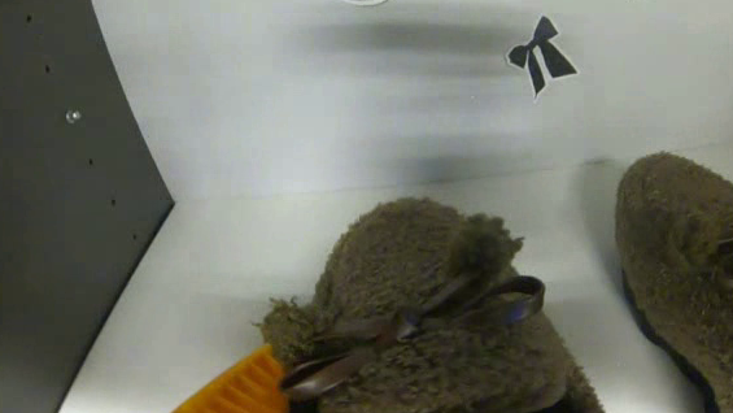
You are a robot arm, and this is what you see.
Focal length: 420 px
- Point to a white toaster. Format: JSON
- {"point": null}
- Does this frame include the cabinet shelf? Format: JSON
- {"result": true}
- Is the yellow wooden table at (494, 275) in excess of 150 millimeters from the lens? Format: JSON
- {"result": null}
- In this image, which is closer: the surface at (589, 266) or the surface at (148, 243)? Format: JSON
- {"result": "surface at (589, 266)"}
